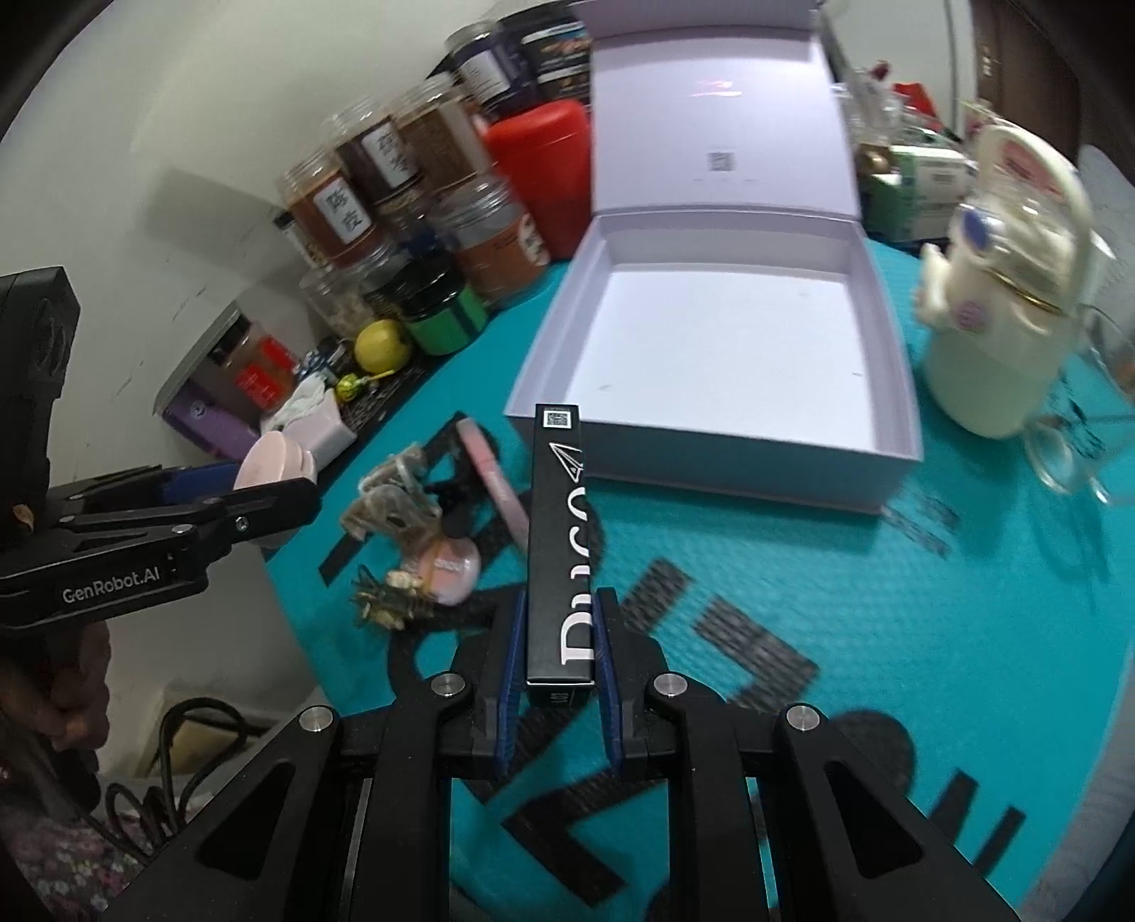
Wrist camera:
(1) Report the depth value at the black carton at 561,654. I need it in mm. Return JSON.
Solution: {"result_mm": 108}
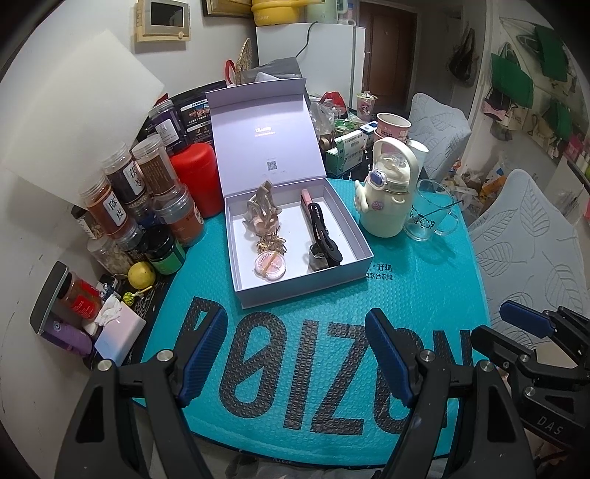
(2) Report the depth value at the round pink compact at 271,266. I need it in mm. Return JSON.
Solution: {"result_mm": 394}
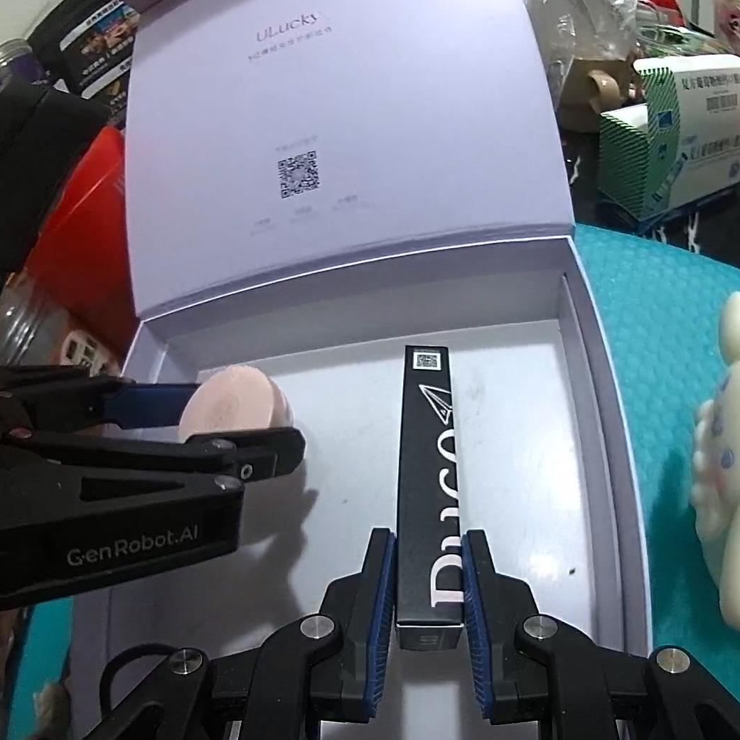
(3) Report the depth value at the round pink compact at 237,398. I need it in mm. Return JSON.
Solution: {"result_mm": 164}
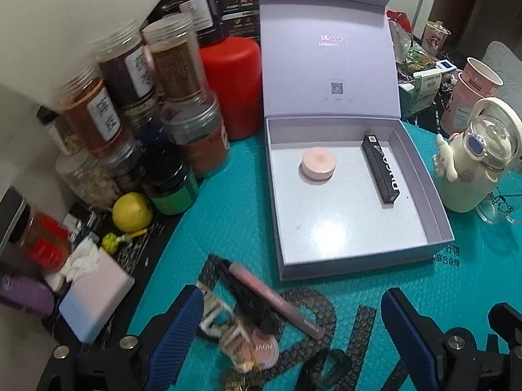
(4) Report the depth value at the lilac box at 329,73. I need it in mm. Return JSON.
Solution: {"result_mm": 352}
